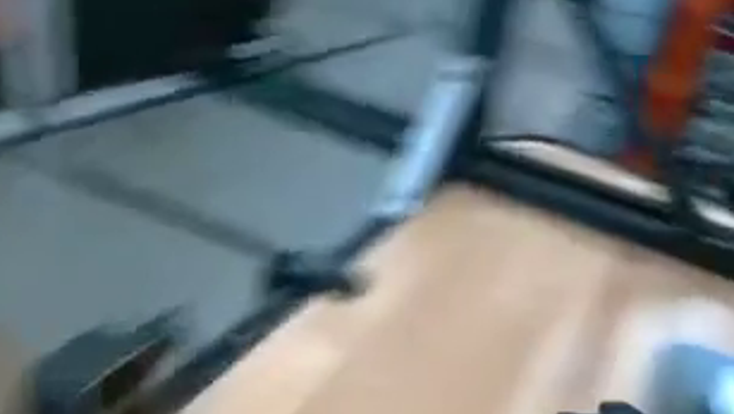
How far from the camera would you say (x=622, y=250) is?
2.047ft

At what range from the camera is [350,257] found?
53.8cm

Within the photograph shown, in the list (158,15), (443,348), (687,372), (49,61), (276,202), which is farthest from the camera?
(158,15)

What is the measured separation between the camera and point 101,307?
1781 mm

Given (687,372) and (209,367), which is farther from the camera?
(209,367)

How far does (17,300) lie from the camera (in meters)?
1.768

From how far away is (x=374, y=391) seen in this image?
41.5cm

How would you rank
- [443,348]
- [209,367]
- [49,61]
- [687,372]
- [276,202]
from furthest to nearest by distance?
1. [49,61]
2. [276,202]
3. [443,348]
4. [209,367]
5. [687,372]

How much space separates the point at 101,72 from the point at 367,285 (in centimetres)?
249.2

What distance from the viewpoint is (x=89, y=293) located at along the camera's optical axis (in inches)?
72.16

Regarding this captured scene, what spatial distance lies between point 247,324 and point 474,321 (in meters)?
0.139

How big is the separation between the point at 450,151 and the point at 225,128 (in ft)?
7.194

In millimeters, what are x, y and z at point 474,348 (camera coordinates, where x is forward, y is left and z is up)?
(466, -66, -86)

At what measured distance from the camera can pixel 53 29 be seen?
8.400 ft

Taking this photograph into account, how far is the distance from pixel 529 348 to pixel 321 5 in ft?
11.424

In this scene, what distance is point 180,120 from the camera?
280.2 cm

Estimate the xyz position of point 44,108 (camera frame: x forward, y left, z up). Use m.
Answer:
(2.650, 0.959, 0.285)

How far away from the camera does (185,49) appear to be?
312.2 cm

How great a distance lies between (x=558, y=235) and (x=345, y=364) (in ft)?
0.871

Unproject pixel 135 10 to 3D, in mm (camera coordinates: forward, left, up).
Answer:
(2836, 736, 631)

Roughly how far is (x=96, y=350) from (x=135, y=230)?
1.825 m

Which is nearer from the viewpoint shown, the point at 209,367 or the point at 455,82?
the point at 209,367

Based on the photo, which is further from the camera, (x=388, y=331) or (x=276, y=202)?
(x=276, y=202)
